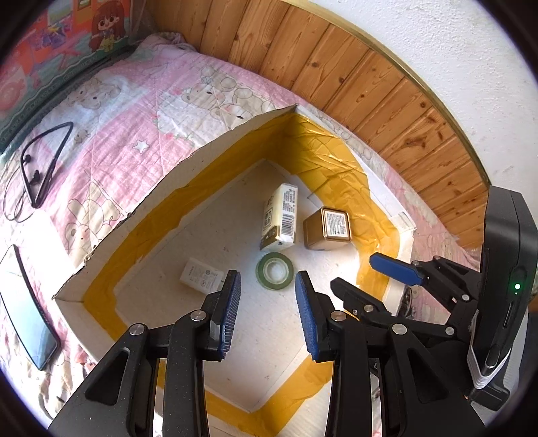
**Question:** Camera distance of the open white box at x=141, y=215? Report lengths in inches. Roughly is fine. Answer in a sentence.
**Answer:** The open white box at x=141, y=215 lies at roughly 5 inches from the camera.

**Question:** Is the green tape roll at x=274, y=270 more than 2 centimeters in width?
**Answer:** Yes

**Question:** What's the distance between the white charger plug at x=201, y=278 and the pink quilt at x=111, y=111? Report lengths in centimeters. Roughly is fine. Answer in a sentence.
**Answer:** The distance separating the white charger plug at x=201, y=278 and the pink quilt at x=111, y=111 is roughly 33 centimeters.

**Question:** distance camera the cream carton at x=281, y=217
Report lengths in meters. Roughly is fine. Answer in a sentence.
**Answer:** In camera coordinates, the cream carton at x=281, y=217 has a depth of 0.23 meters.

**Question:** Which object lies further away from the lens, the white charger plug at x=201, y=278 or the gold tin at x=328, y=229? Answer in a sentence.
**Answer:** Of the white charger plug at x=201, y=278 and the gold tin at x=328, y=229, the more remote from the camera is the gold tin.

